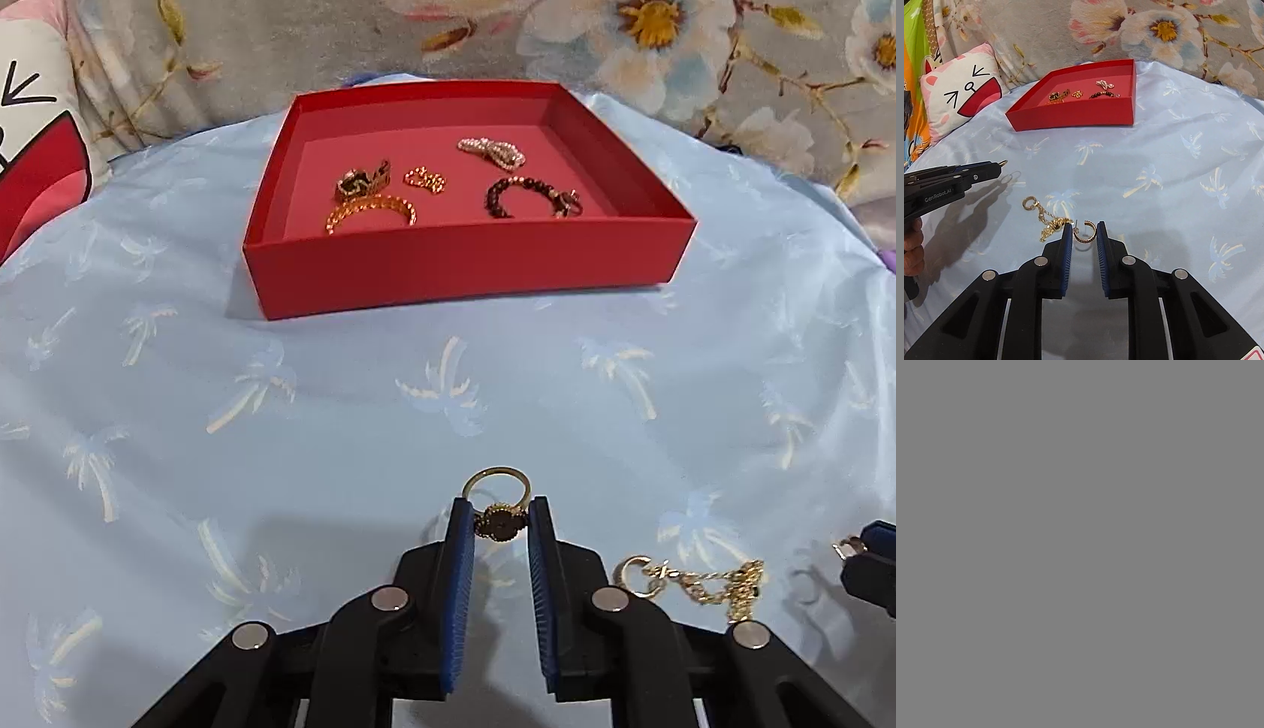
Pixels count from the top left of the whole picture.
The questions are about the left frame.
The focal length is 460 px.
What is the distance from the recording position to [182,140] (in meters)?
0.384

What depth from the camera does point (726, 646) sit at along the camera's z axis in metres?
0.057

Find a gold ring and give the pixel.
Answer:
(499, 502)

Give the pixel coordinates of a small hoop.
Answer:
(627,571)

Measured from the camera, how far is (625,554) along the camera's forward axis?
14.8 centimetres

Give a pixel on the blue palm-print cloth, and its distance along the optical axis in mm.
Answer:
(274, 428), 182 mm

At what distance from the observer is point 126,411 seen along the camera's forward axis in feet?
0.597

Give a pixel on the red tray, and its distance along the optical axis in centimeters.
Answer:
(468, 278), 23.6 centimeters

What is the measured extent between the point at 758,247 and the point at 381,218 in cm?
29.9

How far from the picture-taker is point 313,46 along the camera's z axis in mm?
369

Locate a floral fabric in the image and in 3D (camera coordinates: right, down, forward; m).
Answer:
(648, 15), at (0.177, -0.340, 0.317)

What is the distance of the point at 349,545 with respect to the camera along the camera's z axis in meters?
0.148

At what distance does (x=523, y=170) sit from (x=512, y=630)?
0.324 m

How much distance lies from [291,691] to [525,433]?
0.140 meters

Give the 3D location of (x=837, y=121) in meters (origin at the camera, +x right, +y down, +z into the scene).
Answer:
(0.452, -0.307, 0.346)

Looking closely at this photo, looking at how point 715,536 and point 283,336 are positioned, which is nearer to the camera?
point 715,536

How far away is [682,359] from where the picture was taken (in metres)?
0.226

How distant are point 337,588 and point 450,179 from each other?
289mm

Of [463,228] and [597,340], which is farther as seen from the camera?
[597,340]

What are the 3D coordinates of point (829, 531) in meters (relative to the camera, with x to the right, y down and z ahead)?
(0.173, 0.076, 0.148)

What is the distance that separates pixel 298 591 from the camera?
5.28 inches

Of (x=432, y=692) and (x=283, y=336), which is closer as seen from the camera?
(x=432, y=692)
